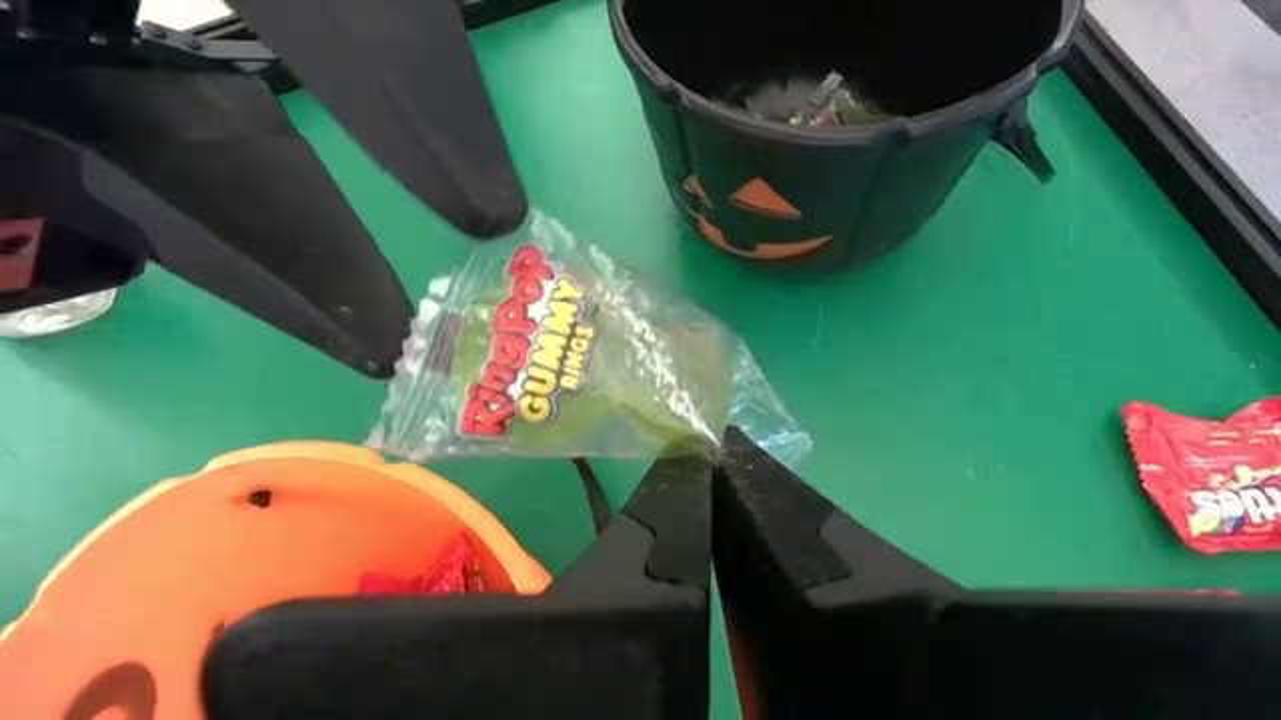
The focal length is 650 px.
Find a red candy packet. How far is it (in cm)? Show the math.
Position in the image: (1207, 461)
Edges: (1202, 420), (1206, 552)
Apparent span = sqrt((1206 - 1202)^2 + (552 - 420)^2) = 132 px
Actual span: about 5.6 cm
Distance = focal length * actual span / apparent span = 650 * 5.6 / 132 = 27.6 cm
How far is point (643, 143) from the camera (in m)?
0.41
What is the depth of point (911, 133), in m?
0.22
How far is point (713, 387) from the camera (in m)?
0.10
